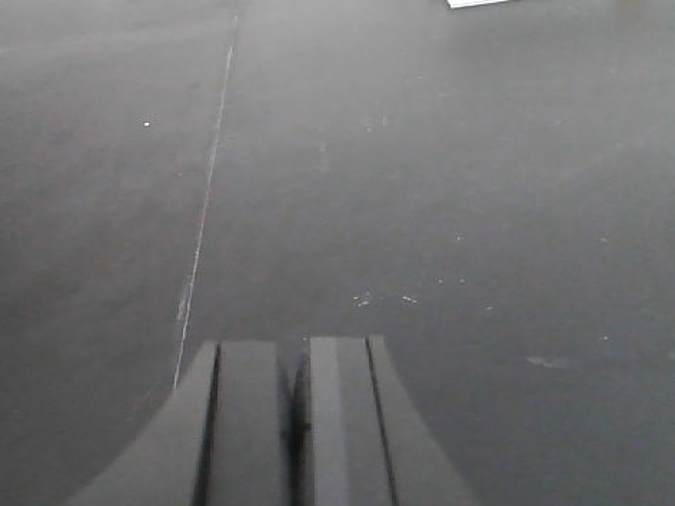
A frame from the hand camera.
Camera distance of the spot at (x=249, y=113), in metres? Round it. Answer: 0.47 m.
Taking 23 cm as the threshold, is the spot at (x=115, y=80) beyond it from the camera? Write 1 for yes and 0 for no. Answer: 1
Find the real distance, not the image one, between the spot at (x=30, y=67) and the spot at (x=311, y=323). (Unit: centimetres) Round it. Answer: 40 cm.
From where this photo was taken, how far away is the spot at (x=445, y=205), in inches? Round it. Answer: 15 in.
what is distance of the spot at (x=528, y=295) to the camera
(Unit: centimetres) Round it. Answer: 32 cm.
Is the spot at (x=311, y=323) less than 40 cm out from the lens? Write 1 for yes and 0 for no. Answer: 1
